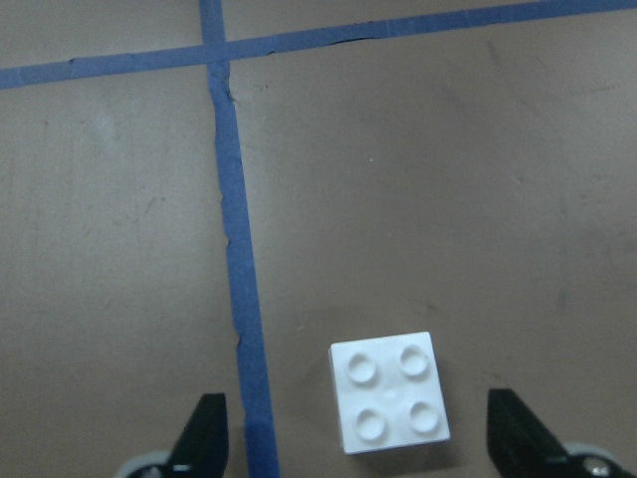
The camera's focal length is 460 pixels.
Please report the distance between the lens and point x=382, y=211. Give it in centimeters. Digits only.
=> 18.0
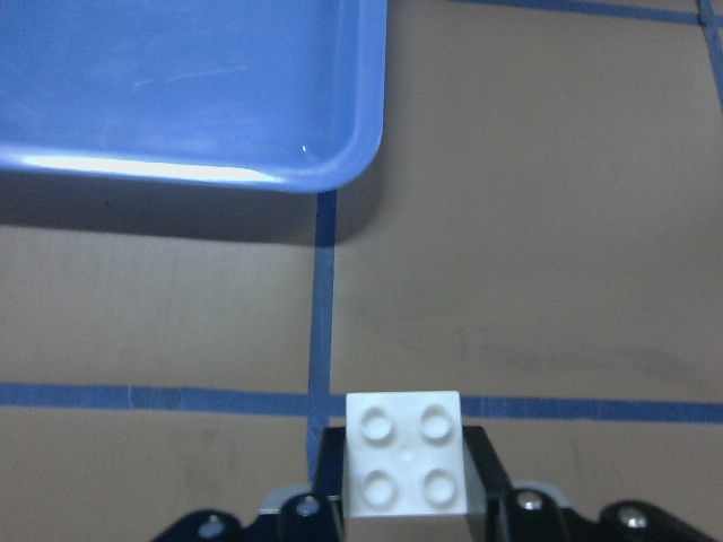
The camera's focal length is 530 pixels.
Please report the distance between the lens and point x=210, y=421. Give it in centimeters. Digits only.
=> 23.8
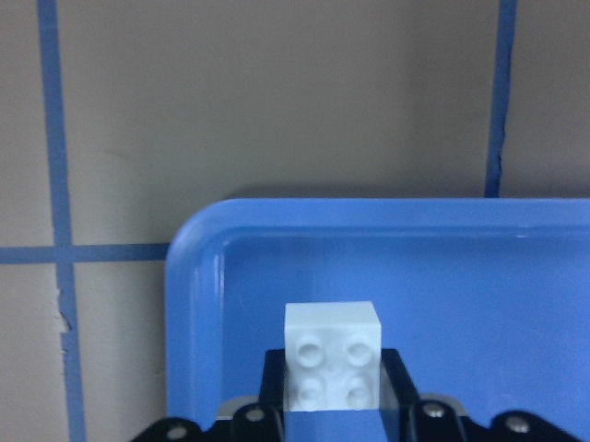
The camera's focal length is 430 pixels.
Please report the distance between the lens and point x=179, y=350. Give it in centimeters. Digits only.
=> 21.6
